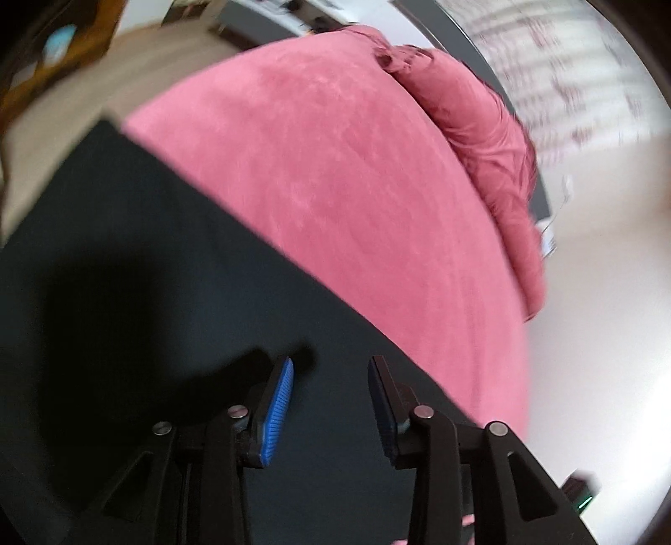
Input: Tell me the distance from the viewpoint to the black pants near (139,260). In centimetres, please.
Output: Somewhere near 10.1 centimetres.
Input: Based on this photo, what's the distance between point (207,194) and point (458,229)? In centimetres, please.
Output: Straight line: 47.4 centimetres.
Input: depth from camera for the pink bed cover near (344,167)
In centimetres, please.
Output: Roughly 25.2 centimetres.
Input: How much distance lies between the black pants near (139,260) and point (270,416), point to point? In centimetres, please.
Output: About 9.7 centimetres apart.
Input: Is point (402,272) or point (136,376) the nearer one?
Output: Closer: point (136,376)
